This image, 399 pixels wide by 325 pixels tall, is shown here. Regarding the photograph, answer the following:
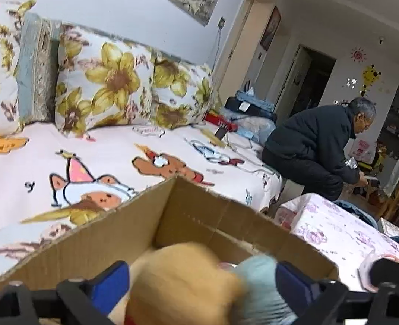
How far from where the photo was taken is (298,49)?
3411 mm

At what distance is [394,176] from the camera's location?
198.5 centimetres

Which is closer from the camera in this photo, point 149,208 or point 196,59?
point 149,208

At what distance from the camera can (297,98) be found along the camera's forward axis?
3.81 m

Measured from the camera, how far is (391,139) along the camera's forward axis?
3355 mm

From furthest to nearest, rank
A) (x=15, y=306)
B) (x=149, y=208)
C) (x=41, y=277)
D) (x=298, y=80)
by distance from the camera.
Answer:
(x=298, y=80), (x=149, y=208), (x=41, y=277), (x=15, y=306)

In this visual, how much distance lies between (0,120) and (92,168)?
0.25m

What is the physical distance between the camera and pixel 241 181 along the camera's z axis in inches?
35.23

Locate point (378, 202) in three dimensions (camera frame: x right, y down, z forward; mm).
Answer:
(2185, 416, 2866)

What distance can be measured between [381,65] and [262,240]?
3.74 meters

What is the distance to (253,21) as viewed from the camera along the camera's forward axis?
7.989 ft

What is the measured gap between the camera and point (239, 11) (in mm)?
1848

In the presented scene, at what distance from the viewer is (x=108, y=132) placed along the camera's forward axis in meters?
0.83

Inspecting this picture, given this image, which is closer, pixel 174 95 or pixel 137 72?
pixel 137 72

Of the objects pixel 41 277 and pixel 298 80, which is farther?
pixel 298 80

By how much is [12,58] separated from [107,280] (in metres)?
0.65

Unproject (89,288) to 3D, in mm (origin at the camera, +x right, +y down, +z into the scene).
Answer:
(-42, 46, 92)

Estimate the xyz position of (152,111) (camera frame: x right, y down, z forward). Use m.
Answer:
(-0.195, -0.213, 1.140)

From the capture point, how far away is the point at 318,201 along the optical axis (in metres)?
0.78

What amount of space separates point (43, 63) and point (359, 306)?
0.88 meters

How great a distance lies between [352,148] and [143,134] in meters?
3.10

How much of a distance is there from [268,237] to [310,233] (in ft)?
1.09

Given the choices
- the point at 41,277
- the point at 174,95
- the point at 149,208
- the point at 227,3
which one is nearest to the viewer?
the point at 41,277
